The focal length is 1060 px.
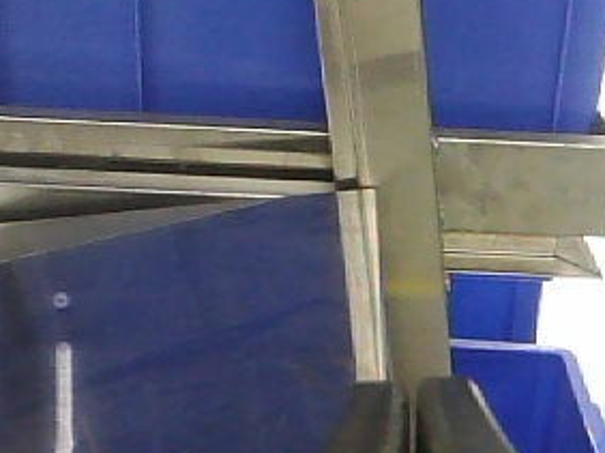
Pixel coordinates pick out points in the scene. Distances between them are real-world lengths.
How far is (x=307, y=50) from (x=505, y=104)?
14.9 cm

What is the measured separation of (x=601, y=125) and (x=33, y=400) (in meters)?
0.465

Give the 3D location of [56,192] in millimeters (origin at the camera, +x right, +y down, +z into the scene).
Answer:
(-156, -22, 699)

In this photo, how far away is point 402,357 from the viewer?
2.306ft

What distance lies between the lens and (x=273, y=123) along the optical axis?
728 mm

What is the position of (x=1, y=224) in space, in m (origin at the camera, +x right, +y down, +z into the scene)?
(-0.183, -0.002, 0.674)

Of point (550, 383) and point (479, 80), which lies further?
point (550, 383)

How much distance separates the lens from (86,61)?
742 millimetres

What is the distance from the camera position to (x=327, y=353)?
484 millimetres

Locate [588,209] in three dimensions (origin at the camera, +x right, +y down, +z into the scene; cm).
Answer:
(20.4, -1.2, 74.1)

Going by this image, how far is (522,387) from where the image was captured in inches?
53.43

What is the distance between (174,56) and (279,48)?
0.237 ft

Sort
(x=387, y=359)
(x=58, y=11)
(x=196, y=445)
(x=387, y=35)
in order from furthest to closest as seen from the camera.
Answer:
(x=58, y=11), (x=387, y=35), (x=387, y=359), (x=196, y=445)

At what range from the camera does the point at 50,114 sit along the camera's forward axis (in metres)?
0.723

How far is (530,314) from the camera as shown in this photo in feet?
4.387

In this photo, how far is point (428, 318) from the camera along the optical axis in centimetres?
70.3

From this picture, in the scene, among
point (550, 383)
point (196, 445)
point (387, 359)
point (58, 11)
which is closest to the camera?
point (196, 445)

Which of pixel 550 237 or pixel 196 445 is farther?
pixel 550 237

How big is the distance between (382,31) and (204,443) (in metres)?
0.296

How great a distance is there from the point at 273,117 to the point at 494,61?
162mm

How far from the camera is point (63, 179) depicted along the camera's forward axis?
701 mm

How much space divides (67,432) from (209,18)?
36.0 cm
